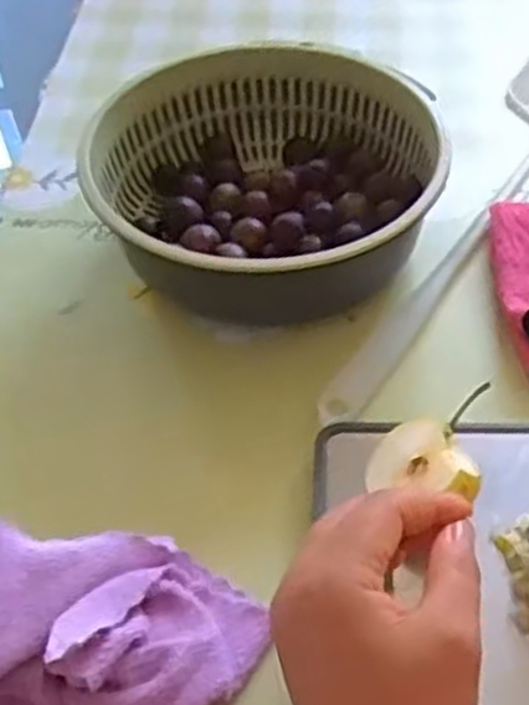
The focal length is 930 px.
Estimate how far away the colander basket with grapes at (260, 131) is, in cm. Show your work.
Opposite edges: (78, 172), (450, 172)
Actual size ≈ 24.7 cm
Size in the image = 450 - 78 = 372 px
Distance from the camera = focal length × actual size / size in the image = 930 × 24.7 / 372 = 61.8 cm
